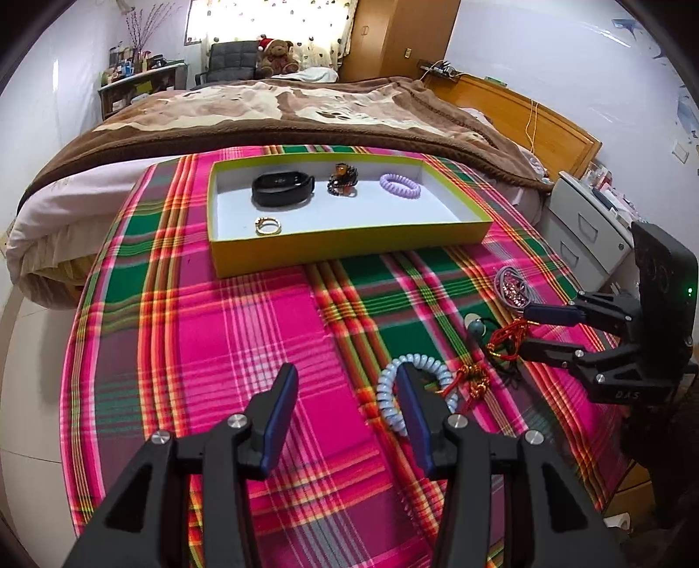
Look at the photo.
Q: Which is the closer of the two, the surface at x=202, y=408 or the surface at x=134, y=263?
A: the surface at x=202, y=408
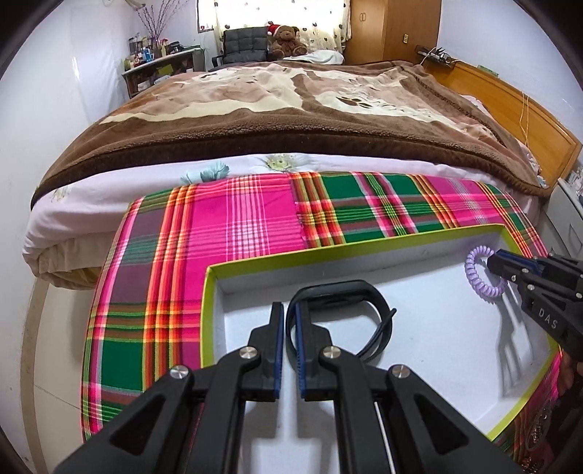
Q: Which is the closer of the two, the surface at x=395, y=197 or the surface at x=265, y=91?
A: the surface at x=395, y=197
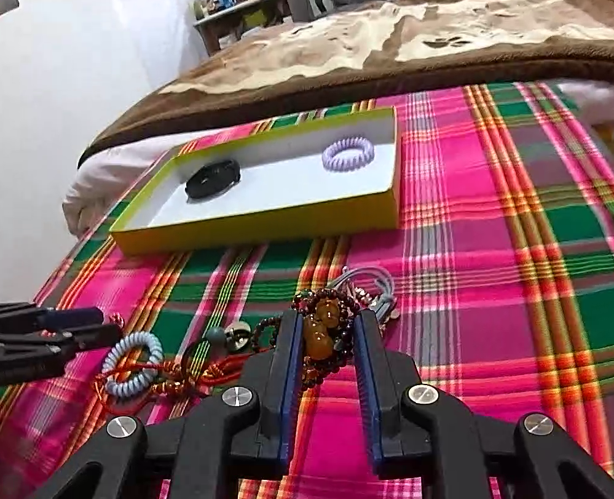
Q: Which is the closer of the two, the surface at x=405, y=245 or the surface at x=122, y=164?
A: the surface at x=405, y=245
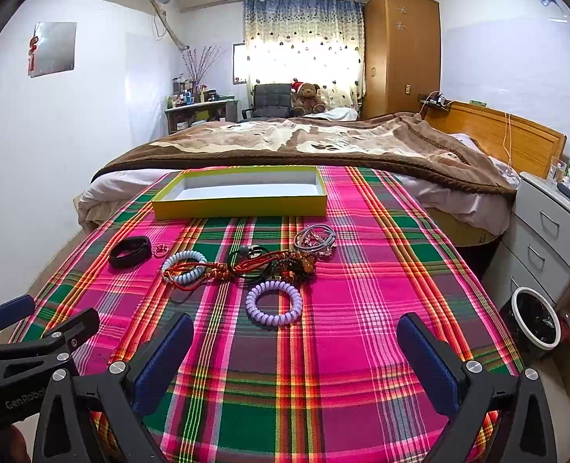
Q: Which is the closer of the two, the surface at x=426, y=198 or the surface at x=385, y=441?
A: the surface at x=385, y=441
